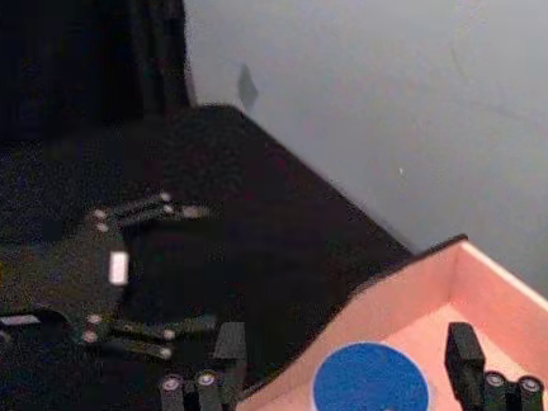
What's the range from the camera to the spot at (37, 164)? No need to be exact. 0.68 metres
Distance from camera: which is greater, the spot at (204, 90) or the spot at (293, 5)? The spot at (204, 90)
Find the distance between the spot at (189, 284) and the camera. No need to be exact. 0.48 metres
Checking: how far is the spot at (468, 235) from my camera right now? No need to be exact. 0.43 metres
Depth reading at the spot at (404, 88)? No need to be exact. 0.44 metres
What's the depth to the spot at (534, 149)? No need to be exact. 0.34 metres
Estimate the real-world distance between the spot at (37, 164) and the spot at (468, 235). No need to be exact. 0.54 metres
